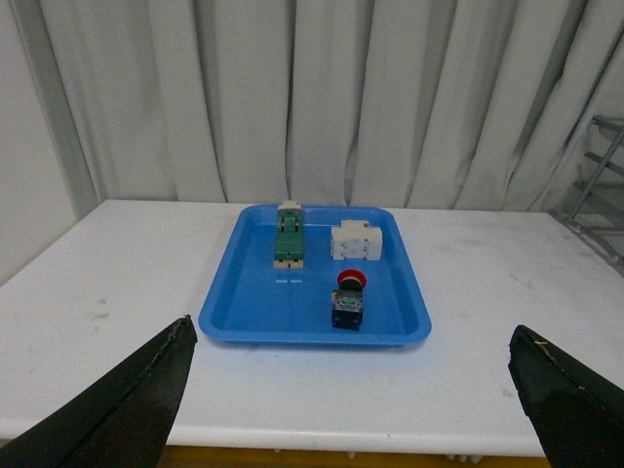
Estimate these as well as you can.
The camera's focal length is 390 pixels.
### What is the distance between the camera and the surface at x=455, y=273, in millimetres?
Maybe 585 mm.

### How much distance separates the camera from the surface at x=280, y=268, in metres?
Depth: 0.581 m.

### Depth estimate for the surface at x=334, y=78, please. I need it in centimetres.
It's roughly 61.9 cm from the lens.

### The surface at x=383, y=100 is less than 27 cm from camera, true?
no

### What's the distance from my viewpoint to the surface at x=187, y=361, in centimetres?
The surface at x=187, y=361 sits about 9.7 cm away.

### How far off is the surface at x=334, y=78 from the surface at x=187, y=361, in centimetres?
~60.0 cm

